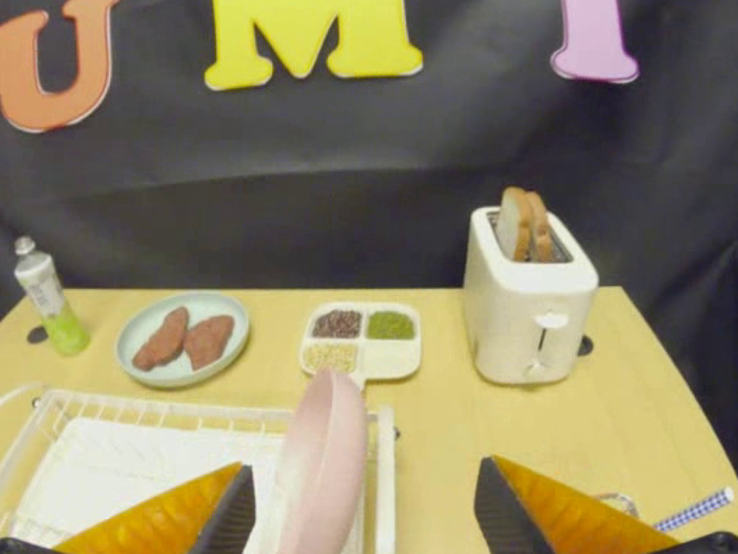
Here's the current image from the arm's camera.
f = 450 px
In camera coordinates, the small green bottle located at <50, 300> has a depth of 52 centimeters.
In this image, the depth of the white toaster located at <528, 311> is roughly 46 centimeters.
Out of the spot at pixel <391, 274> and the spot at pixel <375, 62>, the one further from the camera is the spot at pixel <391, 274>.
Depth-wise, of the spot at pixel <571, 71> and the spot at pixel <249, 271>, the nearer is the spot at pixel <571, 71>.
Measured from the camera, the farther of the spot at pixel <53, 165> and the spot at pixel <508, 537> is the spot at pixel <53, 165>.
The camera sees the spot at pixel <604, 243> at a depth of 78 centimeters.
The direct distance between the small green bottle located at <50, 300> and the white toaster located at <528, 311> works out to 62 centimeters.
